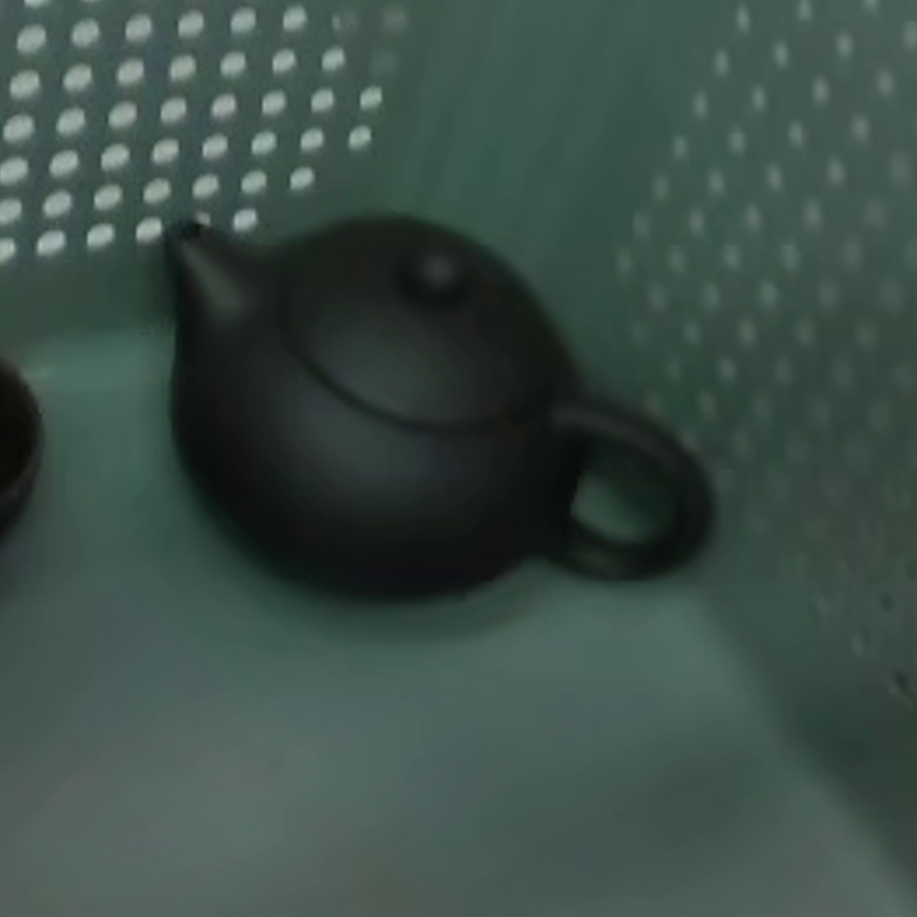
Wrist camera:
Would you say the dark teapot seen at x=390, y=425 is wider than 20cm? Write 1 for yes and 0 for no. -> 0
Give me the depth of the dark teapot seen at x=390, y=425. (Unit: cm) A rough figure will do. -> 38
